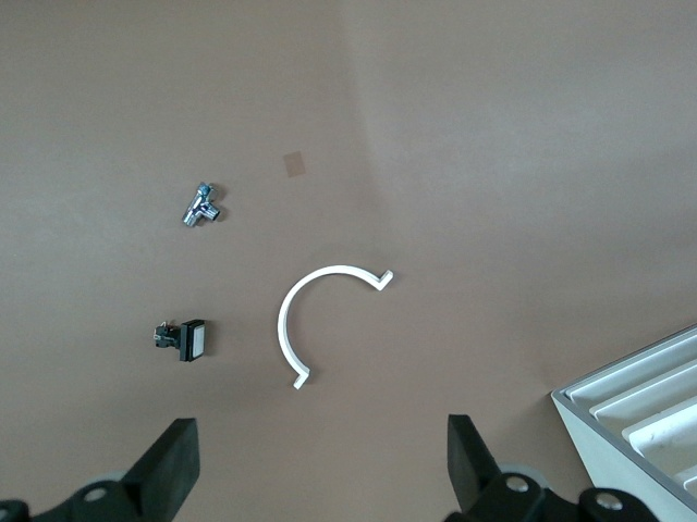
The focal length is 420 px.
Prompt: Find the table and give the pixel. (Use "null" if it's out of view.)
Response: [323, 458]

